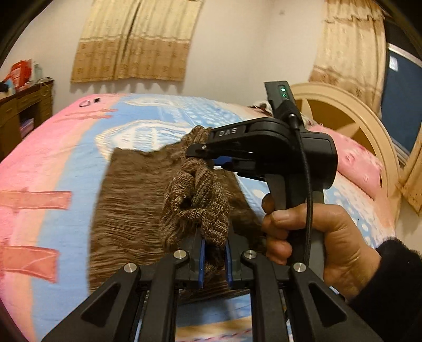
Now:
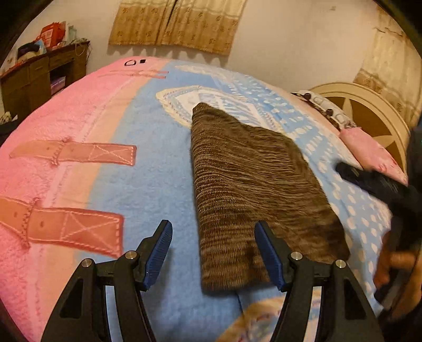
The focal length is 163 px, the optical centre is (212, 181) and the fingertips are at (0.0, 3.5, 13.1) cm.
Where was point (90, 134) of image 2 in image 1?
[40, 184]
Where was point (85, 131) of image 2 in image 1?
[37, 181]
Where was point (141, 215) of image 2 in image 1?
[69, 250]
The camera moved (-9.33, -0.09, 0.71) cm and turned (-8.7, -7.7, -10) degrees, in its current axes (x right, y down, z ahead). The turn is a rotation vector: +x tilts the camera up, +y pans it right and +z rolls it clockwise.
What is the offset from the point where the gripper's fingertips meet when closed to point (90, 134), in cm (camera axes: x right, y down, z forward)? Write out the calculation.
Match in image 1: (40, 184)
Lens distortion: too large to triangulate
Depth by eye ≈ 19.5 cm
Right of the camera ≈ -19.2 cm
Down from the camera ≈ -7.4 cm
From the fingertips = (right, down, depth) - fingertips = (-19.2, -7.4, 19.5) - (0.0, 3.5, 13.1) = (-19.2, -10.9, 6.4) cm
Between the fingers? no
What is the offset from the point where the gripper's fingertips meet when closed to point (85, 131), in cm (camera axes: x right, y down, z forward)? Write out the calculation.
Match in image 1: (37, 181)
Lens distortion: too large to triangulate
Depth by eye ≈ 19.5 cm
Right of the camera ≈ -20.6 cm
Down from the camera ≈ -8.1 cm
From the fingertips = (right, down, depth) - fingertips = (-20.6, -8.1, 19.5) - (0.0, 3.5, 13.1) = (-20.6, -11.6, 6.4) cm
Between the fingers? no
